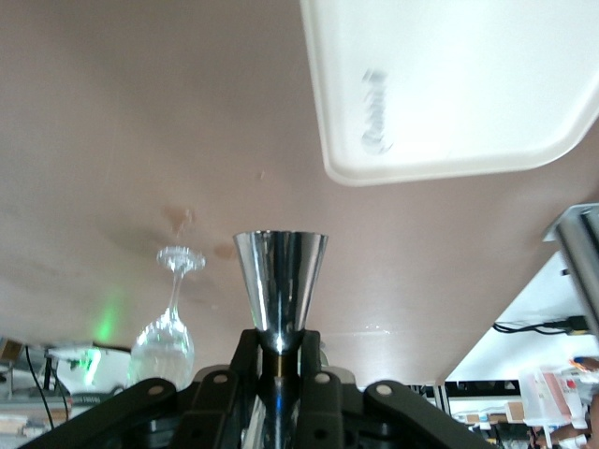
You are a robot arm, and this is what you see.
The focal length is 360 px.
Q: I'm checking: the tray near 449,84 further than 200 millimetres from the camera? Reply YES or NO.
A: YES
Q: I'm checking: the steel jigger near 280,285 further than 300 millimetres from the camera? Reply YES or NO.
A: NO
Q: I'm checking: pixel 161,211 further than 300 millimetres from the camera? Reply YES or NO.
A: YES
